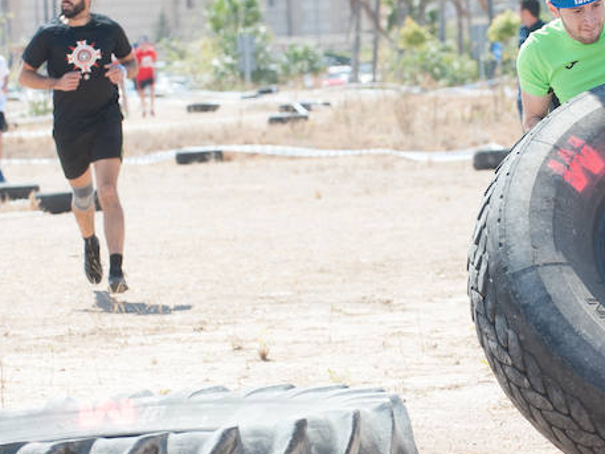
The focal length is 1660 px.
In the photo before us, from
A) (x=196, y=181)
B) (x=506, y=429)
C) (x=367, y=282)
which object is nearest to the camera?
(x=506, y=429)

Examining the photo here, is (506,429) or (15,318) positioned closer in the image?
(506,429)

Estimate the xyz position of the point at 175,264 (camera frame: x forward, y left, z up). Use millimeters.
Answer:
(11414, 864, -251)

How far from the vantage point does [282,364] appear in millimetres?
7281

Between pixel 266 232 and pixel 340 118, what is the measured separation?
517 inches

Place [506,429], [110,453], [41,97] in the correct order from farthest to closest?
[41,97] → [506,429] → [110,453]

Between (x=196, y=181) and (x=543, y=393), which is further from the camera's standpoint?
(x=196, y=181)

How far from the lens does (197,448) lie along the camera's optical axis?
374 cm

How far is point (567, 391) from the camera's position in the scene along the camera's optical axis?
13.8 ft

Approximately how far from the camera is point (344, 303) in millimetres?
9221

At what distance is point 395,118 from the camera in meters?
25.5

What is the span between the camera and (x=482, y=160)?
18.1 m

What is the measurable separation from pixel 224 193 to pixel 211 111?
810 inches

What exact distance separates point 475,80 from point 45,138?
26.6m

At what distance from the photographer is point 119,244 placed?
32.0 ft

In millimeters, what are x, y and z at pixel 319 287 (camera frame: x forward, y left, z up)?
(9931, -103, -362)

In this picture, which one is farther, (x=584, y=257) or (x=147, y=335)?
(x=147, y=335)

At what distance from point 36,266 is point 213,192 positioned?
6168 millimetres

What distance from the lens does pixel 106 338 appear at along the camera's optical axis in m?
8.31

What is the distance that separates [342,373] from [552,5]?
7.17ft

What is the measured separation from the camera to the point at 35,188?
16.6m

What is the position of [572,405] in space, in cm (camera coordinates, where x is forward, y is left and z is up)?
(419, -68, -45)

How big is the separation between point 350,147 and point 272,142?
1874 mm
